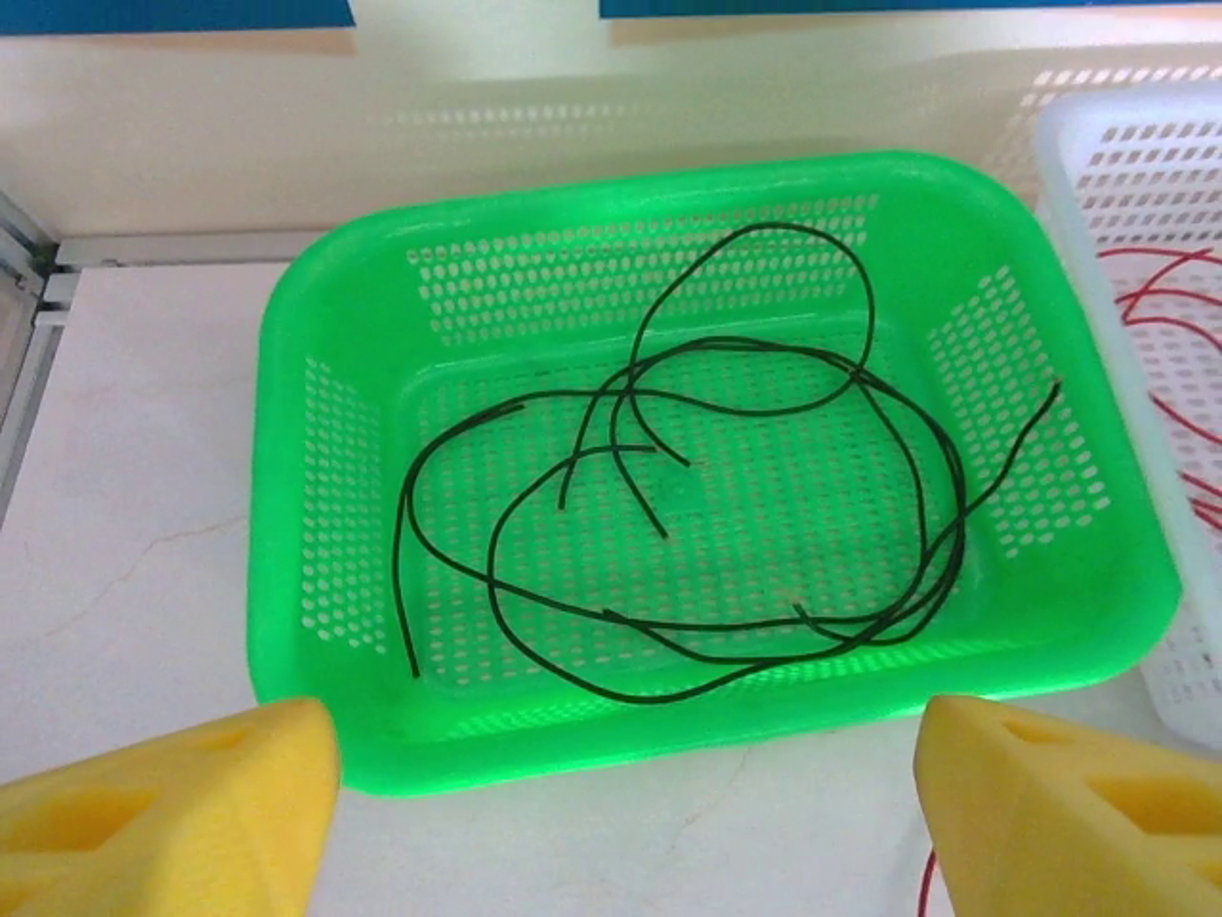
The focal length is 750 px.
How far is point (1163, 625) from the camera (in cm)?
28.5
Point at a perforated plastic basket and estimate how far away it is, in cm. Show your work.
Location: (316, 575)
Edge pixels: (250, 528), (1109, 387)
Apparent size = sqrt((1109 - 250)^2 + (528 - 387)^2) = 870 px
Actual size ≈ 36.7 cm
Distance from the camera = focal length * actual size / apparent size = 750 * 36.7 / 870 = 31.6 cm
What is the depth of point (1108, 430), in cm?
31.8
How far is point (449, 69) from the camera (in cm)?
40.1
